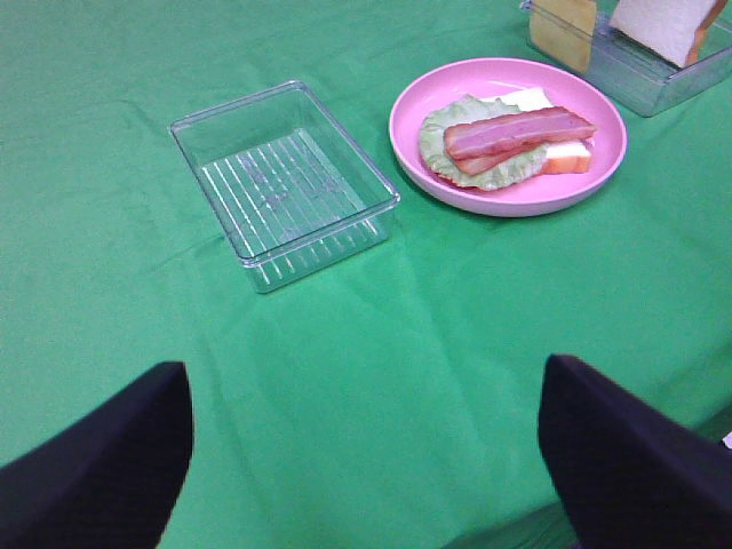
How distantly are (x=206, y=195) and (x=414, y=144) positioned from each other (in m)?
0.20

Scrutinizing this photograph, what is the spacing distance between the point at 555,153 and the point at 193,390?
354 millimetres

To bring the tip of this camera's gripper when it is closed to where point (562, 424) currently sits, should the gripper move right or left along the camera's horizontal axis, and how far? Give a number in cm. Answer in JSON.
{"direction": "right", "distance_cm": 3.8}

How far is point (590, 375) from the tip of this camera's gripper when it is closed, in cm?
4.6

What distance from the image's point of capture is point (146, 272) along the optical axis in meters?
0.46

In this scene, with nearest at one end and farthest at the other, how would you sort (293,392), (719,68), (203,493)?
(203,493)
(293,392)
(719,68)

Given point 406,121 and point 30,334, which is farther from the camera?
point 406,121

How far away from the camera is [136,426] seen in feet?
0.31

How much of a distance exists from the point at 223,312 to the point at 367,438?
0.15 meters

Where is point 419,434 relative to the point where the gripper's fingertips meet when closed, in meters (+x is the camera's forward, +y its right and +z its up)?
(0.242, 0.035, -0.086)

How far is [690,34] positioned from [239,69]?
482 mm

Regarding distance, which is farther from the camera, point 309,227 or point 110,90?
point 110,90

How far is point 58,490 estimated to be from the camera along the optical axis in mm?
72

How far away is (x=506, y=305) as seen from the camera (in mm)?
423

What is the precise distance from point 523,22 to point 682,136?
9.85 inches

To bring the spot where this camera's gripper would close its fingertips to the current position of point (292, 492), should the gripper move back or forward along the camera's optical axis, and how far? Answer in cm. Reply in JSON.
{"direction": "forward", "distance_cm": 22.1}

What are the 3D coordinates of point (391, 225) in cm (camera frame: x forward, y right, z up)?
(46.2, 2.3, 1.9)

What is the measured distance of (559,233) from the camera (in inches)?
18.36

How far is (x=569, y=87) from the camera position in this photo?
558 millimetres

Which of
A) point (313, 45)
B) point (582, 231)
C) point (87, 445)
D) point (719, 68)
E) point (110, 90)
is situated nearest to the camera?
point (87, 445)

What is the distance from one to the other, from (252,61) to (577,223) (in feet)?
1.35

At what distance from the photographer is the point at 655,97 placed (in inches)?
21.43

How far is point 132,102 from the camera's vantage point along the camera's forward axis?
0.61 m

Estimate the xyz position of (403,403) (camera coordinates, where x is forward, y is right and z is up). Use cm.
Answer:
(37.6, 2.6, -10.2)

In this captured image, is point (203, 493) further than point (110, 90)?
No

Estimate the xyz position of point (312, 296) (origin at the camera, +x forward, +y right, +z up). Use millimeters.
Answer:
(435, -40, -37)

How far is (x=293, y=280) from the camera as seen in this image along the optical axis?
17.49 inches
